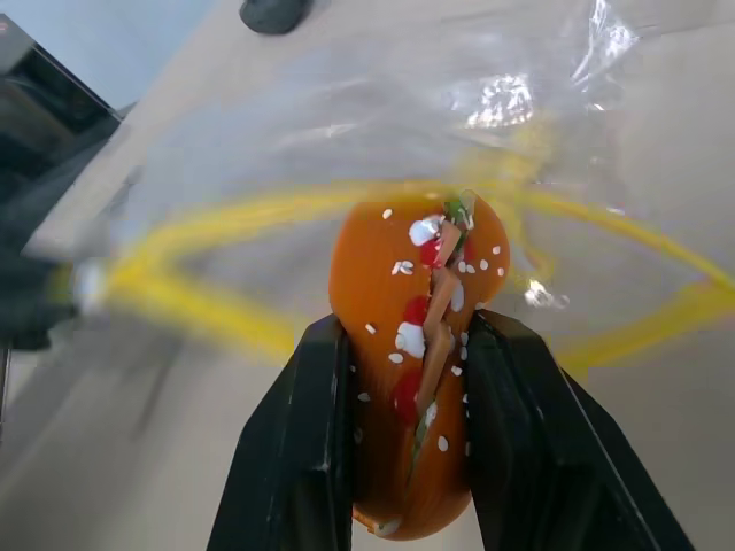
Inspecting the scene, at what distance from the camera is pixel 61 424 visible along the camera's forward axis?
0.922ft

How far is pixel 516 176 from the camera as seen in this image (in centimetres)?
18.9

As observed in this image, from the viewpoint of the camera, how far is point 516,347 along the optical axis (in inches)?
2.71

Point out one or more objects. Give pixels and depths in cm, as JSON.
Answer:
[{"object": "snack", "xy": [416, 346], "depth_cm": 7.0}]

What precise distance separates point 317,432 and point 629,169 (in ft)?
0.52

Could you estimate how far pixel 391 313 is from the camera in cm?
7.3

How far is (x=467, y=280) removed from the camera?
7.8 cm

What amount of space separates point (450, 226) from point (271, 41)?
463 millimetres

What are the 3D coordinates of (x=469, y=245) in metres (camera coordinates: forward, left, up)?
(0.081, -0.019, 0.005)

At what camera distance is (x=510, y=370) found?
2.58 inches

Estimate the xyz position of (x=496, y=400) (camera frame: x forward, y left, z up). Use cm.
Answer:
(6.2, -1.9, -1.7)

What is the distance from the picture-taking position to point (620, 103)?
0.18 meters

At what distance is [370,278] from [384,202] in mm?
16

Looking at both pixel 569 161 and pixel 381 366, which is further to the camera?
pixel 569 161

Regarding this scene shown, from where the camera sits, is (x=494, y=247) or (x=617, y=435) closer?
(x=617, y=435)

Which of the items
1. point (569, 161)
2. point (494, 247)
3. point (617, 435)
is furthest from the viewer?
point (569, 161)

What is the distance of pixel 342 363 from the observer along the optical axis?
0.07m

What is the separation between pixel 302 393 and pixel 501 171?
0.16 meters
